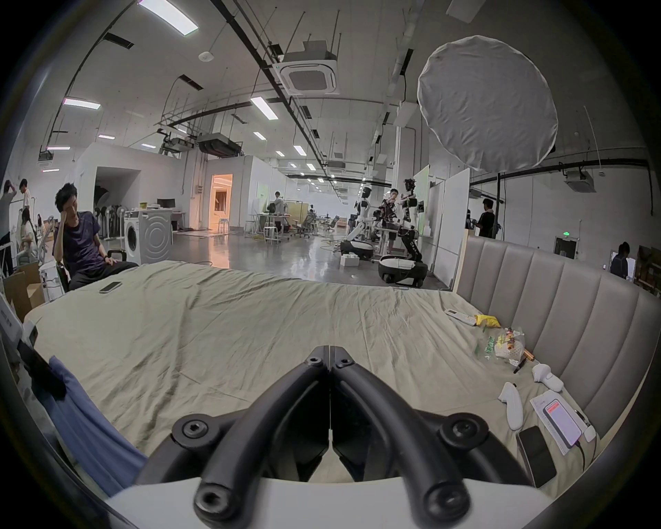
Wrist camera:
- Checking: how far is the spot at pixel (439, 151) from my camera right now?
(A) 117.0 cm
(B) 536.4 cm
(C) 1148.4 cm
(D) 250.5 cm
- B
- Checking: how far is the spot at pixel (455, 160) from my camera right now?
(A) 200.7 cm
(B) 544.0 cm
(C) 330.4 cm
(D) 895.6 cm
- B
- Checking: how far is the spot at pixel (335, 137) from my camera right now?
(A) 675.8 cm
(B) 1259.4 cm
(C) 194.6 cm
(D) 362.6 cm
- A
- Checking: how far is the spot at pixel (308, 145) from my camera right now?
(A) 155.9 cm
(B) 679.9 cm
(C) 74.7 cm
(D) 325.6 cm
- B
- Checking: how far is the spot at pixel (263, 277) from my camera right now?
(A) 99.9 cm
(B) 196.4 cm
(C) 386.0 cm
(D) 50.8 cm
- A
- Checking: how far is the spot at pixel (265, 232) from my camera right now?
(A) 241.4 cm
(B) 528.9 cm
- B
